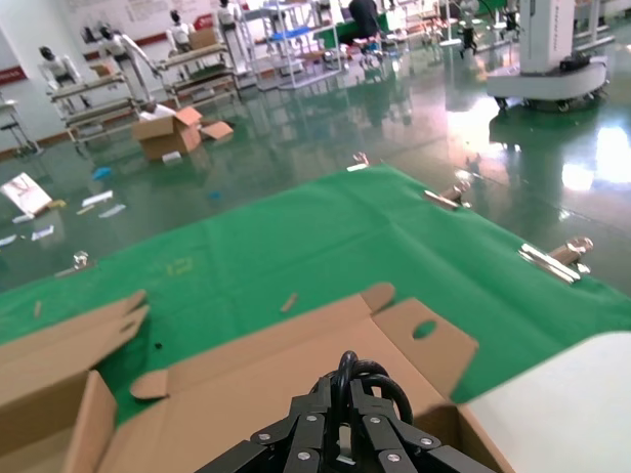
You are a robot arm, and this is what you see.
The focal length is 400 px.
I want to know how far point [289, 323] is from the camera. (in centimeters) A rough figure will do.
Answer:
Point [289, 323] sits about 47 cm away.
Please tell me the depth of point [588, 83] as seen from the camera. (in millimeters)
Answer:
That's 2751 mm.
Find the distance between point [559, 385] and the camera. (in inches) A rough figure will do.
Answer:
13 in.
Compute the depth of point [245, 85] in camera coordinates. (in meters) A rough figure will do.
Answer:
I'd estimate 7.08 m.
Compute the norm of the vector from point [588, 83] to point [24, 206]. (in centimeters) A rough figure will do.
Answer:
Just about 458 cm.
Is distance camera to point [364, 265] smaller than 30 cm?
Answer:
nope
